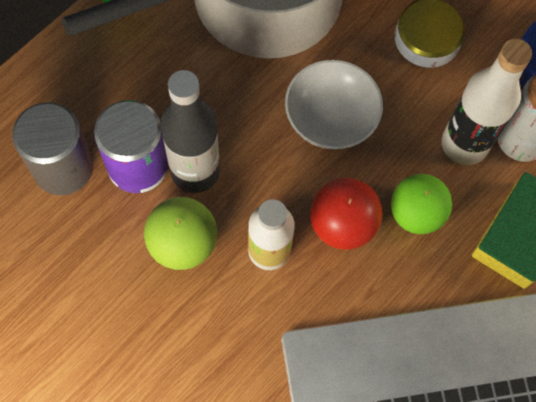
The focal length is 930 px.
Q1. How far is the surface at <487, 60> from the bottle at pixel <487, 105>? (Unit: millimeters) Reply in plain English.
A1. Close to 209 mm.

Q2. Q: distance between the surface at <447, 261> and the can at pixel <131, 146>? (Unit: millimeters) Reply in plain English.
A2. It comes to 393 mm.

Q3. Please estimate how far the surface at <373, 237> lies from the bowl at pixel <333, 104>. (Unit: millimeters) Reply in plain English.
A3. approx 190 mm

